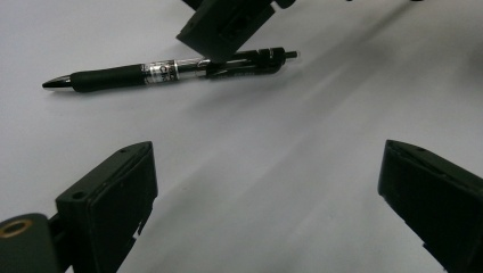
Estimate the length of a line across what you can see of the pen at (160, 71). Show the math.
Physical size ≈ 14.6 cm
Edge pixels: (43, 84), (291, 58)
Apparent size = √((291 - 43)² + (84 - 58)²) = 249 px
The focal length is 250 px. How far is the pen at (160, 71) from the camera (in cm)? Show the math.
Distance from the camera = focal length · physical size / apparent size = 250 · 14.6 / 249 = 14.7 cm
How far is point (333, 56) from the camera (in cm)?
17.0
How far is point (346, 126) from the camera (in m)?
0.144
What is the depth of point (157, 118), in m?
0.140
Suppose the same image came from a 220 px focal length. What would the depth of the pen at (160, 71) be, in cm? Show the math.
Distance from the camera = focal length · physical size / apparent size = 220 · 14.6 / 249 = 12.9 cm
